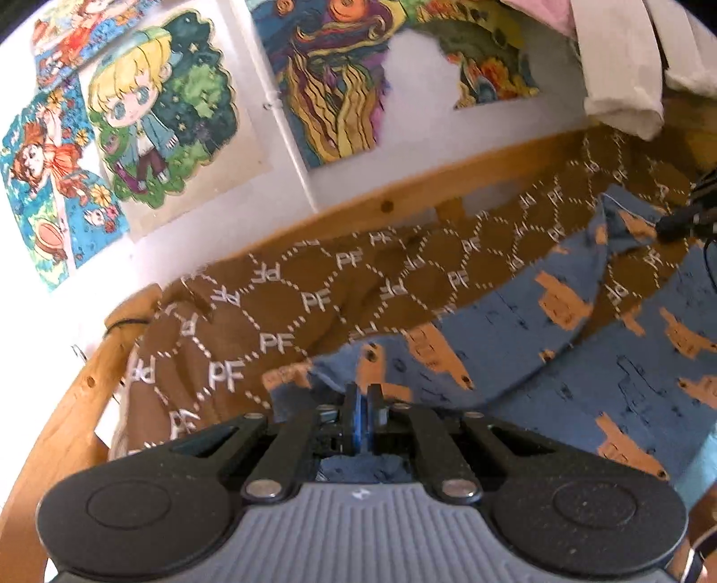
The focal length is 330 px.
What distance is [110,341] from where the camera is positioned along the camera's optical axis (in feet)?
1.284

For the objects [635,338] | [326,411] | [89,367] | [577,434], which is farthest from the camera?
[89,367]

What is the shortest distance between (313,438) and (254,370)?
210mm

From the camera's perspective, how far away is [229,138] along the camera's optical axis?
0.448 metres

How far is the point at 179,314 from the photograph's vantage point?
1.038 feet

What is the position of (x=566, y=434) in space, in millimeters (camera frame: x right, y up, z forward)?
(183, -112, 243)

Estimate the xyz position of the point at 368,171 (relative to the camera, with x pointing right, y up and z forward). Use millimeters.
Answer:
(10, 234, 532)

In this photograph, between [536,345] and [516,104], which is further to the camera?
[516,104]

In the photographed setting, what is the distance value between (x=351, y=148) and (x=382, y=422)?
1.661 feet

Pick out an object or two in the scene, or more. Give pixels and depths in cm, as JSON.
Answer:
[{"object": "wooden bed rail", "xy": [403, 197], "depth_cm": 49.7}, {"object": "pants", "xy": [516, 341], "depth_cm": 31.4}, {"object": "brown blanket", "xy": [314, 296], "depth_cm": 37.6}]

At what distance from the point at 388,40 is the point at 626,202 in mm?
475

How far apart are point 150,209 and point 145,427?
399 millimetres

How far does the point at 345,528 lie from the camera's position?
0.157 ft

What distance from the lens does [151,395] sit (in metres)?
0.240

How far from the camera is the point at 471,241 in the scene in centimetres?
47.5

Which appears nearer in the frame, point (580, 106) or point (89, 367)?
point (89, 367)

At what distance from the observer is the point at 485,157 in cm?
50.1

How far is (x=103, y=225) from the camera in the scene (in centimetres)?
43.5
